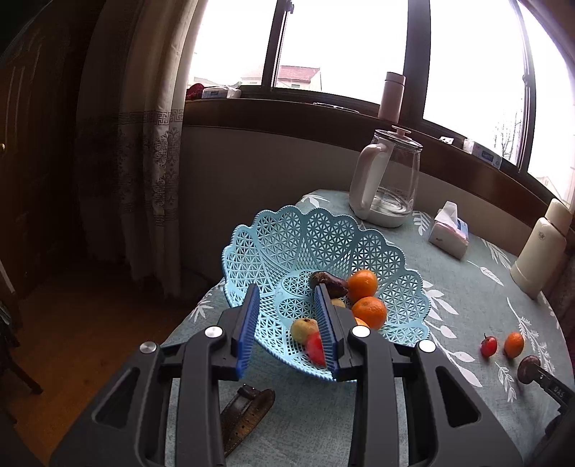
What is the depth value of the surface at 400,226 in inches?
17.9 inches
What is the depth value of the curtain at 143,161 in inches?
29.4 inches
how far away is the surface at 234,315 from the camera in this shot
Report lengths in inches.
3.7 inches
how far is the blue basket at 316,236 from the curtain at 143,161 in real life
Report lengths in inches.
33.1 inches
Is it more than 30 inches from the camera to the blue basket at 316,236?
Nope
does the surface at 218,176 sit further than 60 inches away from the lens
Nope
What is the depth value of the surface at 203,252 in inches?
40.1 inches
